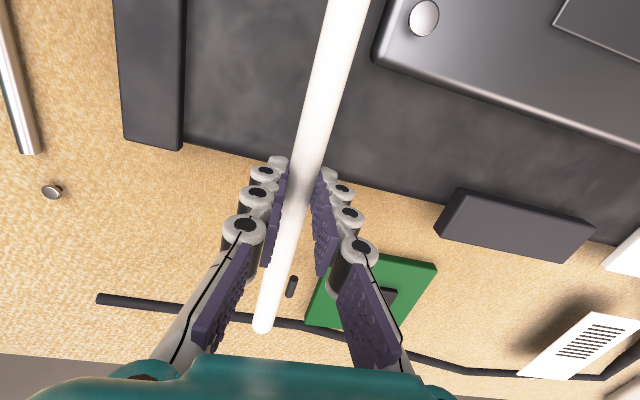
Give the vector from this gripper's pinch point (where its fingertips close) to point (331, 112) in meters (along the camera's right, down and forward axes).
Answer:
(0.017, -0.040, -0.018)

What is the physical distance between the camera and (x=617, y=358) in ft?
1.587

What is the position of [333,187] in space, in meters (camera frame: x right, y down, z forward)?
(0.007, -0.007, 0.138)

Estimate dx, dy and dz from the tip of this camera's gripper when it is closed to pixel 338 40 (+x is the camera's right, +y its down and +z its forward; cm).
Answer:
(2.0, -6.6, -3.5)

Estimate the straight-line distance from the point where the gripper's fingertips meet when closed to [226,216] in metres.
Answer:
0.167

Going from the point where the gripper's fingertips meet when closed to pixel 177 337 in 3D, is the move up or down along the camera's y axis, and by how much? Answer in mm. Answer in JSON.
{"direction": "down", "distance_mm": 36}

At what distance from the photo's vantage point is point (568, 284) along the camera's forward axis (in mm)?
374

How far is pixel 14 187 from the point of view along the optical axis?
0.257 m

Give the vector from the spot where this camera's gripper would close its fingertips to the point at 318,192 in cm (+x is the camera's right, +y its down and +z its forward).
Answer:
(1.1, 0.1, -0.5)

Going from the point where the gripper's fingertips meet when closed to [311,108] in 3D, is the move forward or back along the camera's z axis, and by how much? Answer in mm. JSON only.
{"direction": "back", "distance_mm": 20}

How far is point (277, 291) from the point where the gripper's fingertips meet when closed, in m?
0.088

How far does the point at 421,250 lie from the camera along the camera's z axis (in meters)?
0.327

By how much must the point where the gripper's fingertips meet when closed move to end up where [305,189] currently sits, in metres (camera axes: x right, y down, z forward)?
(0.003, -0.001, 0.002)

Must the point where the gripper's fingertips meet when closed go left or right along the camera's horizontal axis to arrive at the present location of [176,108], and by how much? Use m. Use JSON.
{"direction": "left", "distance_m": 0.092}

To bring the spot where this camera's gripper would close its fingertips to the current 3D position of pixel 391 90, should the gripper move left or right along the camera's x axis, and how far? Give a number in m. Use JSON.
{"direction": "right", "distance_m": 0.066}

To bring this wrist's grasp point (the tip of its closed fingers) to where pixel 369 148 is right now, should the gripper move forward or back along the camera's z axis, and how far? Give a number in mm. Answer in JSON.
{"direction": "forward", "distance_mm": 71}

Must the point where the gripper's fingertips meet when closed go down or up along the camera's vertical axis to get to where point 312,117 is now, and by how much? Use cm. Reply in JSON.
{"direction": "up", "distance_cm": 3.7}

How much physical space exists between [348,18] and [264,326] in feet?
0.707
